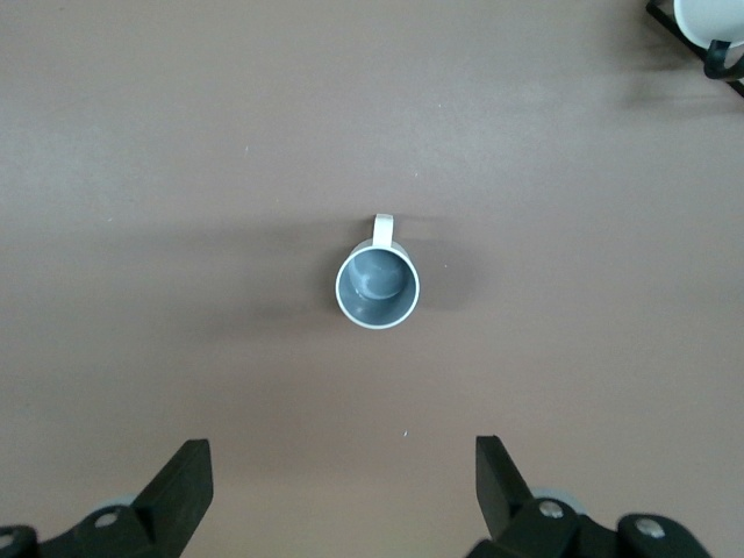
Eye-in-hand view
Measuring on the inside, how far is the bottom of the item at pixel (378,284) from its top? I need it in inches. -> 3.1
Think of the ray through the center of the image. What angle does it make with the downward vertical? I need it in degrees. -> 13
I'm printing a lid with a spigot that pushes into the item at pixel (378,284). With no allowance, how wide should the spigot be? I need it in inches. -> 3.2
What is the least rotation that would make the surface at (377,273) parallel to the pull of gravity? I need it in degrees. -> 89
